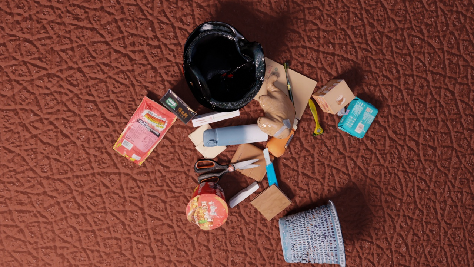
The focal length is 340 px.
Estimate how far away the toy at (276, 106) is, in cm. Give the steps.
Opposite edges: (275, 74), (273, 136)
Real size across the line of sight: about 20.8 cm
Size in pixels = sqrt((275 - 273)^2 + (136 - 74)^2) = 62 px
Distance = focal length * real size / size in pixels = 340 * 20.8 / 62 = 114.1 cm
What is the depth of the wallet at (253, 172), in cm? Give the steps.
Opposite edges: (233, 155), (266, 172)
Real size across the line of sight: about 13.0 cm
Size in pixels = sqrt((266 - 233)^2 + (172 - 155)^2) = 37 px
Distance = focal length * real size / size in pixels = 340 * 13.0 / 37 = 119.5 cm
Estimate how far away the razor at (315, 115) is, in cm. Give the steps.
Opposite edges: (310, 98), (315, 135)
Real size across the line of sight: about 13.1 cm
Size in pixels = sqrt((315 - 310)^2 + (135 - 98)^2) = 37 px
Distance = focal length * real size / size in pixels = 340 * 13.1 / 37 = 120.4 cm
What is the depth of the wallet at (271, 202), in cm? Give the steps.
Opposite edges: (259, 211), (283, 192)
Real size across the line of sight: about 11.1 cm
Size in pixels = sqrt((283 - 259)^2 + (211 - 192)^2) = 31 px
Distance = focal length * real size / size in pixels = 340 * 11.1 / 31 = 121.7 cm
